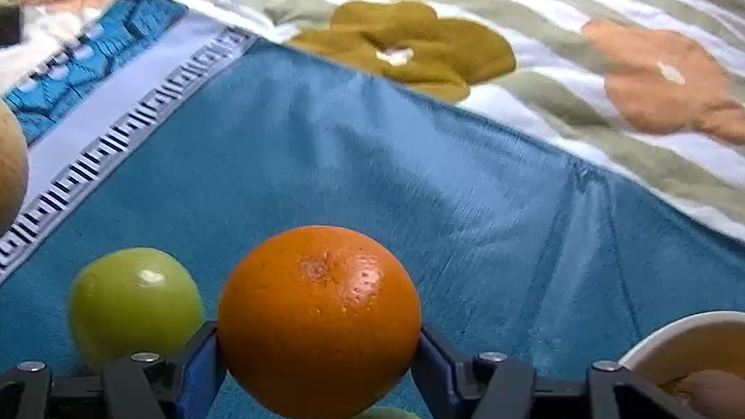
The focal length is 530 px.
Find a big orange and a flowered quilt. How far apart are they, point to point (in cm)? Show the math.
Big orange: at (317, 314), depth ≈ 11.4 cm
Flowered quilt: at (493, 2), depth ≈ 70.7 cm
Difference across the image ≈ 42.2 cm
Depth difference = 70.7 − 11.4 = 59.3 cm
Straight-line distance = √(difference across the image² + depth difference²) = √(42.2² + 59.3²) = 72.8 cm
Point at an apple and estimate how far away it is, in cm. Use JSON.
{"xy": [133, 301], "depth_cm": 18.0}
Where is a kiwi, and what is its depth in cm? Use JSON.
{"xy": [720, 396], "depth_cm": 15.2}
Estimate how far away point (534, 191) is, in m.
0.265
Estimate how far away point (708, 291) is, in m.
0.223
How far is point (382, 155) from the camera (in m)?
0.283
